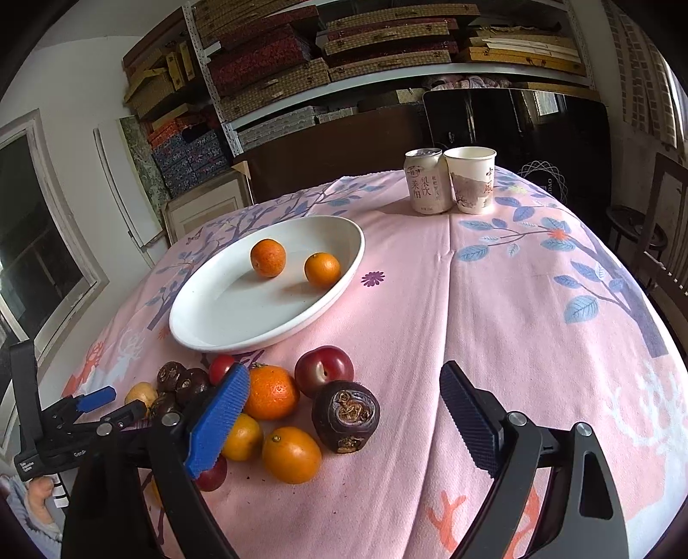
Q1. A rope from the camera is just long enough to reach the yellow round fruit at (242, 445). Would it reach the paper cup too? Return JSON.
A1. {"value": "no"}

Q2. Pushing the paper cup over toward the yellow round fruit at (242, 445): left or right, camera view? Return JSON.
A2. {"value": "left"}

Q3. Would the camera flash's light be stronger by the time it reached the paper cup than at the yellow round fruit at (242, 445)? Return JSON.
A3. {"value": "no"}

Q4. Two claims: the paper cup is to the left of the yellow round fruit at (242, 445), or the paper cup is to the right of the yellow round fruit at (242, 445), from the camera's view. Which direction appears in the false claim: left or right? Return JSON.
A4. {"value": "left"}

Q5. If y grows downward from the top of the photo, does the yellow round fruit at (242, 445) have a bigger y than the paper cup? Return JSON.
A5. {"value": "yes"}

